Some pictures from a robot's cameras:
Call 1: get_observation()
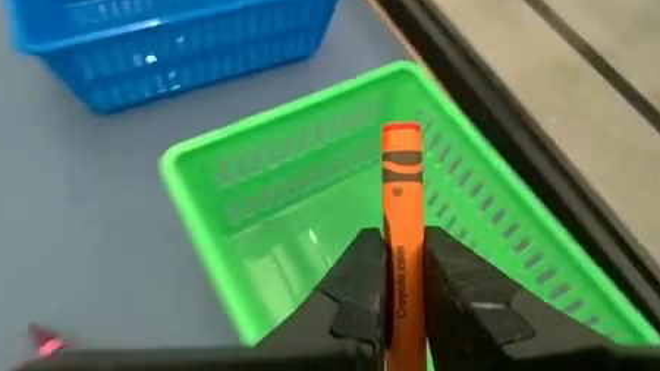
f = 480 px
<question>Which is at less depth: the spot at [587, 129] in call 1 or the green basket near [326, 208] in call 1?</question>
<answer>the green basket near [326, 208] in call 1</answer>
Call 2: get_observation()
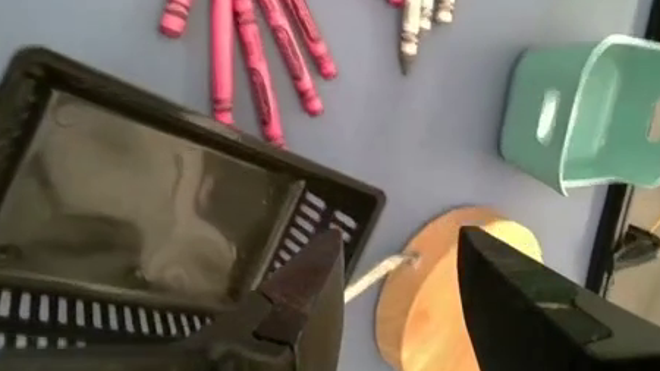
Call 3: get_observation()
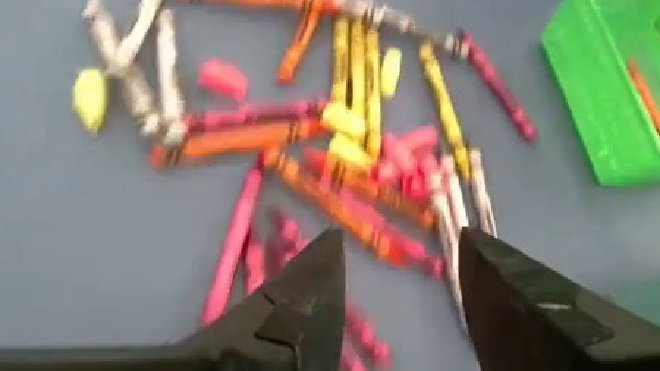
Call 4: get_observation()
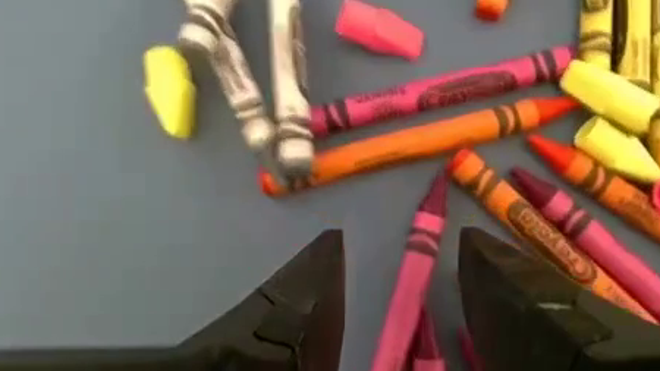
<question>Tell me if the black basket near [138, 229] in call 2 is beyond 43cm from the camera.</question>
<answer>no</answer>
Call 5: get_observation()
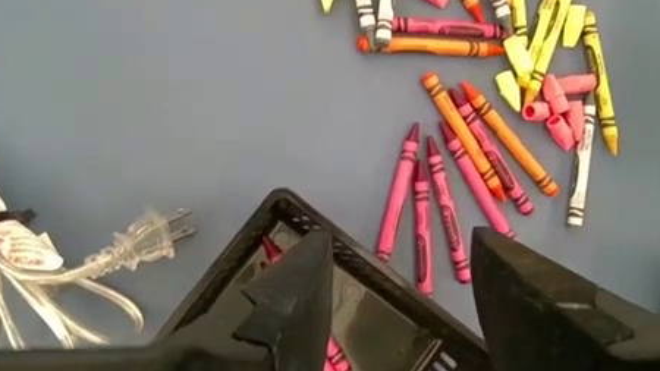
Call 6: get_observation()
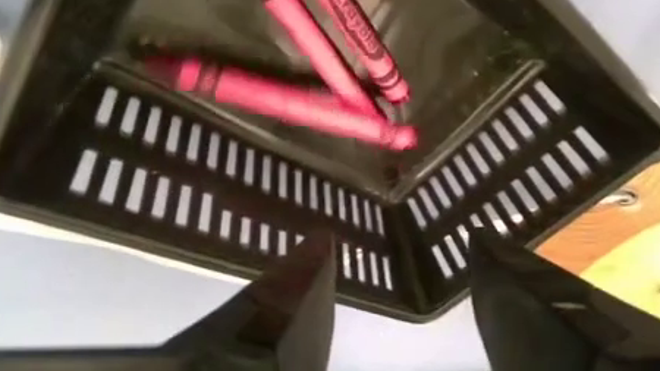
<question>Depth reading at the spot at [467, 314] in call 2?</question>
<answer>9.8cm</answer>
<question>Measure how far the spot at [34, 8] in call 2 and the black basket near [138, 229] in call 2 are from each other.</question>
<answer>10.0cm</answer>
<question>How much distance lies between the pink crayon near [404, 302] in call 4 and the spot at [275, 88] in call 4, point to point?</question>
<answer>6.7cm</answer>
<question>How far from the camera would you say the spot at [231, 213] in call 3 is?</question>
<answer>22.8cm</answer>
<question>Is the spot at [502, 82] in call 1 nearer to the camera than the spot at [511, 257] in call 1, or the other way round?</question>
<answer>the spot at [511, 257] in call 1</answer>
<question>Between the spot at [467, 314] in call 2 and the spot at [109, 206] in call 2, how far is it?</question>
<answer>17.3cm</answer>
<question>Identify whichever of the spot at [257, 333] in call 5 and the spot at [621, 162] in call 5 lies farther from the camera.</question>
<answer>the spot at [621, 162] in call 5</answer>
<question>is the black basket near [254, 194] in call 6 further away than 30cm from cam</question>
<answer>no</answer>
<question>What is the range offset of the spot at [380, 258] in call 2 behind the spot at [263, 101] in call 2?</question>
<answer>7.9cm</answer>
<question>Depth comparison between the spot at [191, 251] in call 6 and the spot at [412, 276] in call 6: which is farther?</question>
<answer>the spot at [412, 276] in call 6</answer>
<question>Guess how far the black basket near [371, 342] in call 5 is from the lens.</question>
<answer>28.3cm</answer>
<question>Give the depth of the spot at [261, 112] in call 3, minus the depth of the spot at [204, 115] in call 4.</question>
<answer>10.7cm</answer>
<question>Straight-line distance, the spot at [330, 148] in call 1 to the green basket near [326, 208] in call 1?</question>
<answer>3.0cm</answer>
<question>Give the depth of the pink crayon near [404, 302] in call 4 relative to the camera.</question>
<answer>12.4cm</answer>
